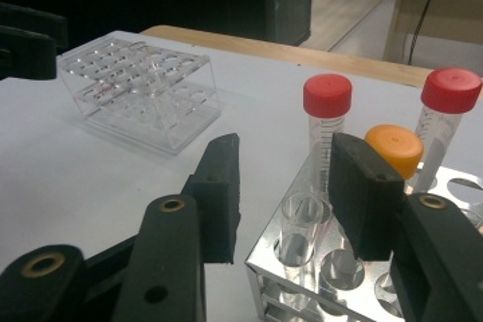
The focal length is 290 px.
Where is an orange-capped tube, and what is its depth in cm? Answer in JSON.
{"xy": [393, 140], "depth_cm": 10.4}
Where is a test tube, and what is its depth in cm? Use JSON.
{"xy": [452, 85], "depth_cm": 11.8}
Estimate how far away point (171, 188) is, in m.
0.268
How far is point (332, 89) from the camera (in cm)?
12.3
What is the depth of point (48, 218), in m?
0.250
